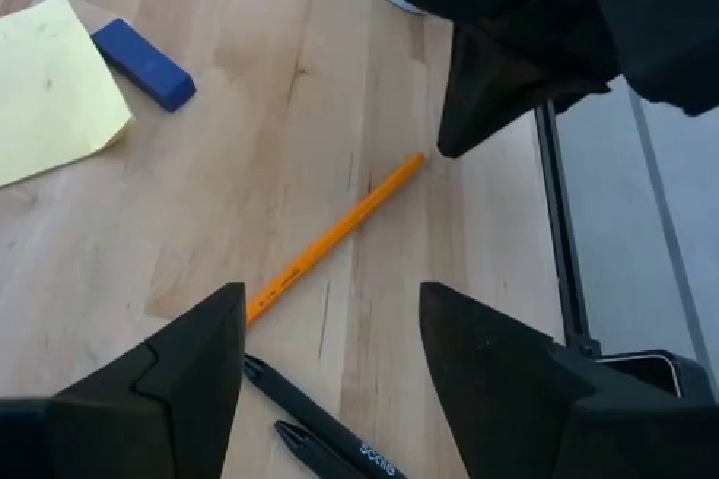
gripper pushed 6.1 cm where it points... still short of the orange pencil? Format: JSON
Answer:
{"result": true}
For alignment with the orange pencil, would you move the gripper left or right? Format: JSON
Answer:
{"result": "left"}
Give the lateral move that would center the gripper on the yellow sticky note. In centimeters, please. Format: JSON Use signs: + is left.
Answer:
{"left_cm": 13.1}
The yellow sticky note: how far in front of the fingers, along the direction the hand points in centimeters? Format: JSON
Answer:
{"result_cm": 10.7}
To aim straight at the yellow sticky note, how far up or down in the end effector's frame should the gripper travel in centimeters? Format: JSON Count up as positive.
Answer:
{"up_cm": 4.3}
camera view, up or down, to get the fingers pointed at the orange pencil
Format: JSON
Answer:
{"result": "down"}
